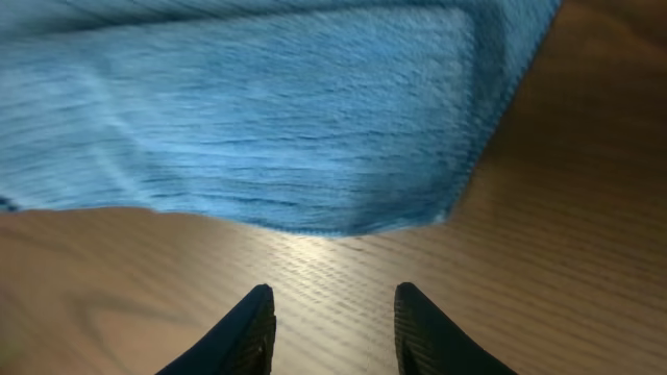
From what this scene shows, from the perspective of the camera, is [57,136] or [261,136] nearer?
[261,136]

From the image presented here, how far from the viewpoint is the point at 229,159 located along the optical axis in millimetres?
149

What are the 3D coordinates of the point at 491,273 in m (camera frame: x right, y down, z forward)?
(0.065, 0.035, 0.135)

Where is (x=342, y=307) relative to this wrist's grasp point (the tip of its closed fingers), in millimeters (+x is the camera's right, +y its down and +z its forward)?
(6, 23, 67)

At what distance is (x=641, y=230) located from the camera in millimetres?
116

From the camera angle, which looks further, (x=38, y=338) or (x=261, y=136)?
(x=38, y=338)

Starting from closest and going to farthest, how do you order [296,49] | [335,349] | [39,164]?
[296,49] → [335,349] → [39,164]

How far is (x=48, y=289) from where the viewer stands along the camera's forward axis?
0.780ft

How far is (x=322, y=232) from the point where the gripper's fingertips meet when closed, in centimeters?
5.5

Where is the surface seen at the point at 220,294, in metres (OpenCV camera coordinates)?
(-0.060, 0.060, 0.185)

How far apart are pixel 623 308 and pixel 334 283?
0.112 metres

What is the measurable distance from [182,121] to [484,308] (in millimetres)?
151

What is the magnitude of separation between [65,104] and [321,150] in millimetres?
138

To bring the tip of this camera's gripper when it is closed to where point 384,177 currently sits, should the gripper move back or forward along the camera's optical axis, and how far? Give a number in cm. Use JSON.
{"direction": "forward", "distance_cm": 3.9}

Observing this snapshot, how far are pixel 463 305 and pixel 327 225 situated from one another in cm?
6.6

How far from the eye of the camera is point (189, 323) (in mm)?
198

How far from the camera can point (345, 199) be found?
0.140 metres

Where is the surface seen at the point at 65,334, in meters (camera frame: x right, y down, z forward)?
(-0.192, 0.108, 0.242)

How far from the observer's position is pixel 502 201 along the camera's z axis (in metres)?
0.129

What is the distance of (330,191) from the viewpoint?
140mm

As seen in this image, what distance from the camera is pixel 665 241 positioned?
0.375 ft

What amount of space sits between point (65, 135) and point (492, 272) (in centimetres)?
22.0

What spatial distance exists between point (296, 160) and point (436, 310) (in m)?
0.083

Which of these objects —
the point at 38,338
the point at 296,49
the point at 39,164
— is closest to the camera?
the point at 296,49

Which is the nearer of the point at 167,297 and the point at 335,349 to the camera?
the point at 335,349

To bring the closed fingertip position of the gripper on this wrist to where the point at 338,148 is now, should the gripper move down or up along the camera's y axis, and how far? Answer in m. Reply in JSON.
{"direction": "up", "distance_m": 0.050}

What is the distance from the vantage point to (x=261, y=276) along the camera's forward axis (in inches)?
6.84
